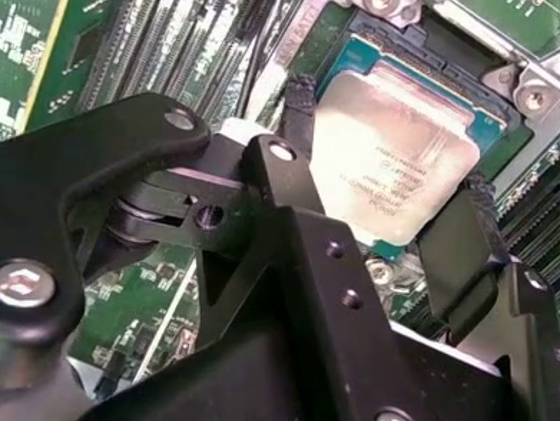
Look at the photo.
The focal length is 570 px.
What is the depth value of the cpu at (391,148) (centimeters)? around 14.2 cm
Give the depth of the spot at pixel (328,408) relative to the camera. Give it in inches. around 2.5 in
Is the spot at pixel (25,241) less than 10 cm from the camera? yep
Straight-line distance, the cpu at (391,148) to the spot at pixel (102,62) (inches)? around 3.1 in
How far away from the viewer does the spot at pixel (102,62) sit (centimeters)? around 15.0 cm
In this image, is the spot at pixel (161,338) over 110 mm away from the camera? yep
